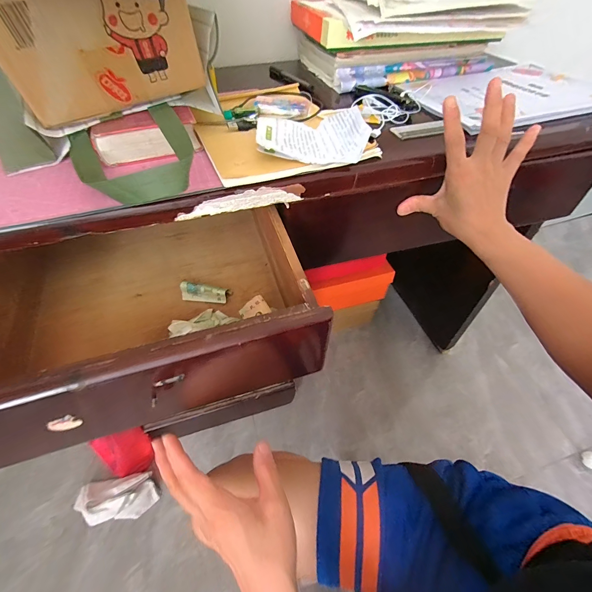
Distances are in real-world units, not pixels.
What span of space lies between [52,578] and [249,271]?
80.3 centimetres

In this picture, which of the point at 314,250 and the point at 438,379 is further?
the point at 314,250

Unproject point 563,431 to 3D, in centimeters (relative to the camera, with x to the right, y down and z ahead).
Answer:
(74.4, 37.6, 84.4)

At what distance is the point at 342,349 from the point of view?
0.929 meters

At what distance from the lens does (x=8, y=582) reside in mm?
651

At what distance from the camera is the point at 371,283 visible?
903 millimetres

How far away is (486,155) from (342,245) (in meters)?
0.709

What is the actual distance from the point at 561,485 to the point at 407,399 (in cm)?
39.0

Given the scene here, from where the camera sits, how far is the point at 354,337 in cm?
94.6

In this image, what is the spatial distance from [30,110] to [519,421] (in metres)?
1.186

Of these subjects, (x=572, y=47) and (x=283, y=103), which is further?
(x=572, y=47)

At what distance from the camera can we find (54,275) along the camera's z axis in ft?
1.415

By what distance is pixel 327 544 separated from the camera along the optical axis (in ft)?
1.236

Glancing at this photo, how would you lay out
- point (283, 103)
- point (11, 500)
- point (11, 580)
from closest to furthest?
point (283, 103)
point (11, 580)
point (11, 500)

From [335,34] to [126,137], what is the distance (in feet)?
1.207

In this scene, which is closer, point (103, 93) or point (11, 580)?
point (103, 93)

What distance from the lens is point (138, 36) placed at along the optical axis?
0.987 ft

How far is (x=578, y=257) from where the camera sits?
125.4 cm

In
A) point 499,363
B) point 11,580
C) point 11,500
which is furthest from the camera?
point 499,363

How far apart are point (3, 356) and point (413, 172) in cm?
51.5

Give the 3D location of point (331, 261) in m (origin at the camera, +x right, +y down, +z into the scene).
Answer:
(0.126, -0.124, 1.084)

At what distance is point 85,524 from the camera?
689mm

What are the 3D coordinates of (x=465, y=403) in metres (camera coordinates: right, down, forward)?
(0.485, 0.307, 0.869)
